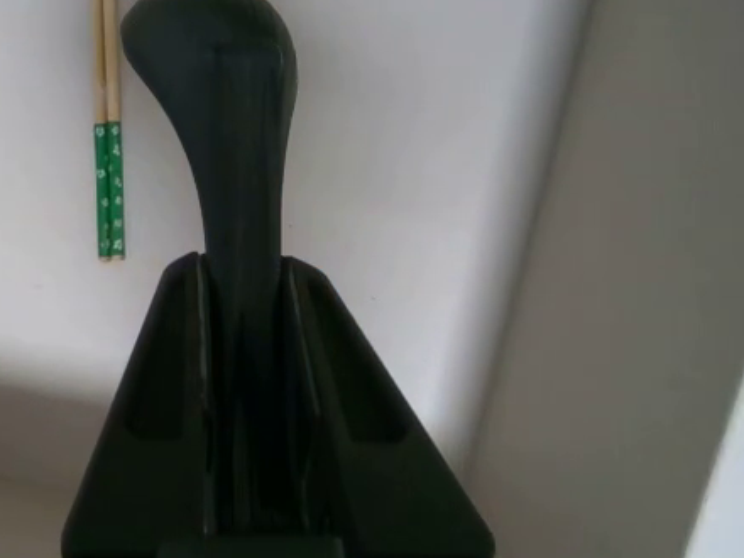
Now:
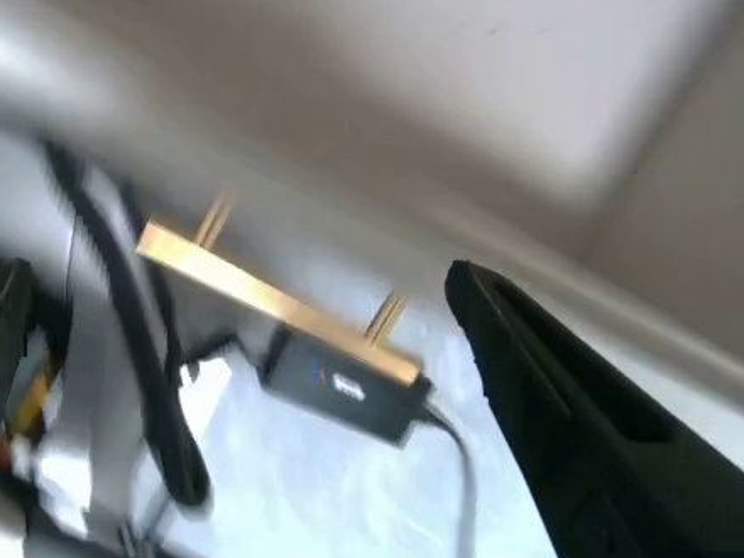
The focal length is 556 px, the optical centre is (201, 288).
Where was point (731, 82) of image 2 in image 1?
[556, 352]
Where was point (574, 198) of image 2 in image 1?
[454, 460]
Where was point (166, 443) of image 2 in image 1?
out of view
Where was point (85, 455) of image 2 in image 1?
out of view
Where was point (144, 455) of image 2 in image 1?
out of view
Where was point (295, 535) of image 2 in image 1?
out of view
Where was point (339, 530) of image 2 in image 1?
out of view
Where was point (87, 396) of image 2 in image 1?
out of view
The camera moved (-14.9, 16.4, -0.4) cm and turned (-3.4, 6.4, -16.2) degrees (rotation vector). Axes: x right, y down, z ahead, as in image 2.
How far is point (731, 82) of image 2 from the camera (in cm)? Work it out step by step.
In image 1: (556, 352)
Lens distortion: small
Without the rotation = (556, 352) rotated by (3.4, -6.4, 16.2) degrees = (447, 398)
Parallax in y = 398 - 82 = 316 px
Pixels from centre = 398 - 288 = 110 px
Depth = (focal length * move down - pixels from centre * move ahead) / parallax = (556 * 16.4 - 110 * (-0.4)) / 316 = (9118.4 - (-44)) / 316 = 9162.4 / 316 = 29.0 cm
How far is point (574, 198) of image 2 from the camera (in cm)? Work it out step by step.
In image 1: (454, 460)
Lens distortion: small
Without the rotation = (454, 460) rotated by (3.4, -6.4, 16.2) degrees = (330, 470)
Parallax in y = 470 - 198 = 272 px
Pixels from centre = 470 - 288 = 182 px
Depth = (focal length * move down - pixels from centre * move ahead) / parallax = (556 * 16.4 - 182 * (-0.4)) / 272 = (9118.4 - (-72.8)) / 272 = 9191.2 / 272 = 33.8 cm
